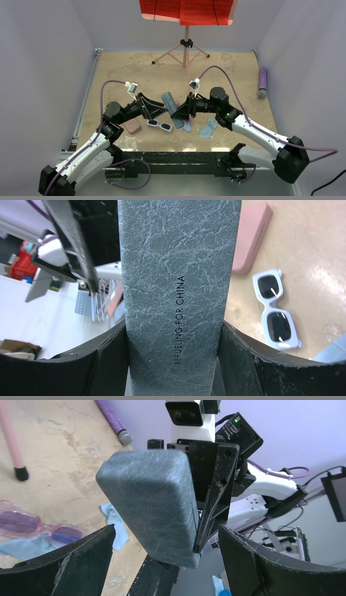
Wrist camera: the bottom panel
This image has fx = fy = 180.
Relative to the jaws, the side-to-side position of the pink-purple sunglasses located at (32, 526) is 0.23 meters left.
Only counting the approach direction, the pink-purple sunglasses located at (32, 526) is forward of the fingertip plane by 0.08 meters.
